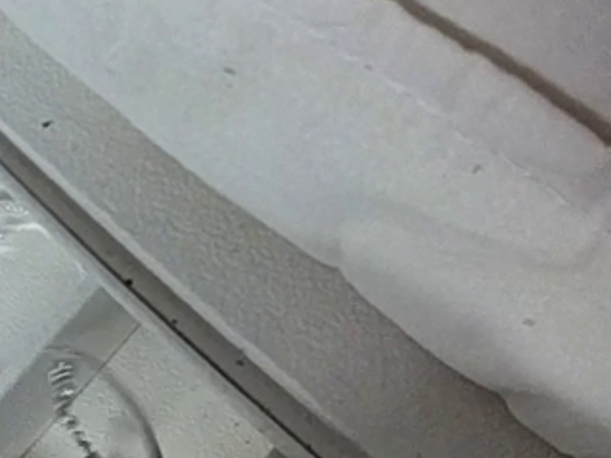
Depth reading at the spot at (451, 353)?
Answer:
3.4 inches
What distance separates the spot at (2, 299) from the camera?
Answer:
6.1 inches
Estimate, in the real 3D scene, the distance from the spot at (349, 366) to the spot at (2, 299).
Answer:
4.1 inches
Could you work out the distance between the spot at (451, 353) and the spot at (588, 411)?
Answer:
0.8 inches
